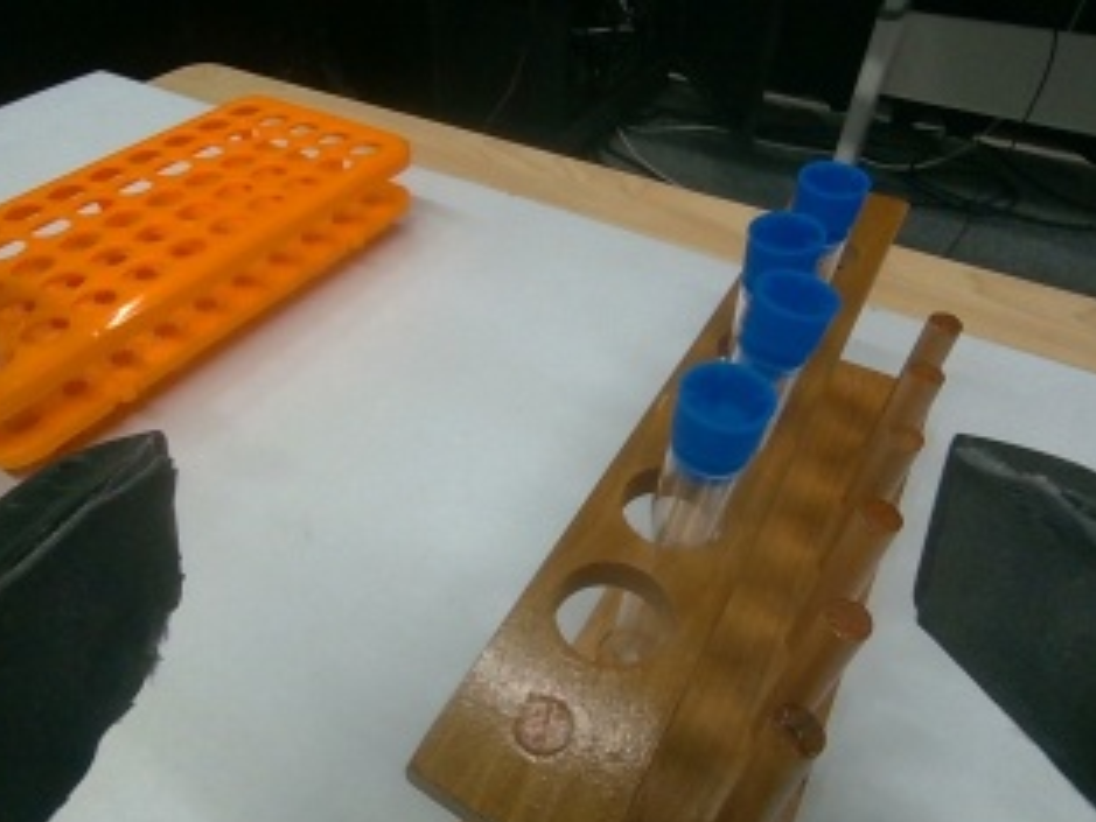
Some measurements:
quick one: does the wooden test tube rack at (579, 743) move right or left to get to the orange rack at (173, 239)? left
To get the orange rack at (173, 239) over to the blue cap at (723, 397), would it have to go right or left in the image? right
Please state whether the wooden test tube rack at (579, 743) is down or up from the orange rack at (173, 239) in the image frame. down
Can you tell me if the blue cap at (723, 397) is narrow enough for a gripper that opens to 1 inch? yep
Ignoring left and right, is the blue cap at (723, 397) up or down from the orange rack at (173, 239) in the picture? down
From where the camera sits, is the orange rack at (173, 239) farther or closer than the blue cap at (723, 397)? farther
